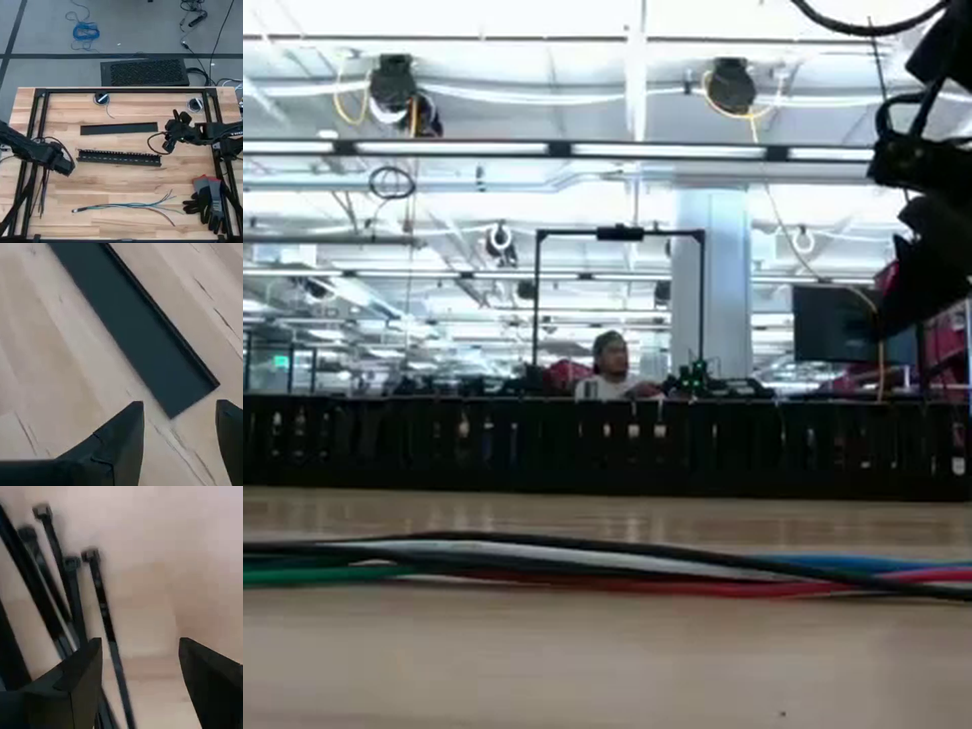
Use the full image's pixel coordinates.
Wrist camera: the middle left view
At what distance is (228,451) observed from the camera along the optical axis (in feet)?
0.286

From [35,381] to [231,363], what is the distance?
0.161 m

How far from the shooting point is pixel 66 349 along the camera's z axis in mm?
227

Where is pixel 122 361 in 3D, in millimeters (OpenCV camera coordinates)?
(1, -2, 225)

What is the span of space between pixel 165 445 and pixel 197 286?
0.529ft

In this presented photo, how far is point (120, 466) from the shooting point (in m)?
0.063

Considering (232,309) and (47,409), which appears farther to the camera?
(232,309)

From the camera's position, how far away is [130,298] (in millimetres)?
254

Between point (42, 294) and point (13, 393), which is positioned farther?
point (42, 294)

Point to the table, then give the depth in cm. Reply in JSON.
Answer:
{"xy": [180, 447], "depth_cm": 19.5}

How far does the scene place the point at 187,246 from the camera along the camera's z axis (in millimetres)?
291

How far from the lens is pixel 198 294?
0.857ft

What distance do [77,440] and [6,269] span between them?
6.61 inches

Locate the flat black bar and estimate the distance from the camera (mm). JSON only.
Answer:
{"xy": [128, 319], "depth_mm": 244}

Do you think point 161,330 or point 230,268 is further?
point 230,268

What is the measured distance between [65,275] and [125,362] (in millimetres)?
105

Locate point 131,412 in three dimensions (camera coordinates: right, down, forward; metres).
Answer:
(0.004, 0.016, 0.090)

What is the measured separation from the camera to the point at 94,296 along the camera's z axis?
0.252m

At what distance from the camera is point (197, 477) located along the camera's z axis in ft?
0.607
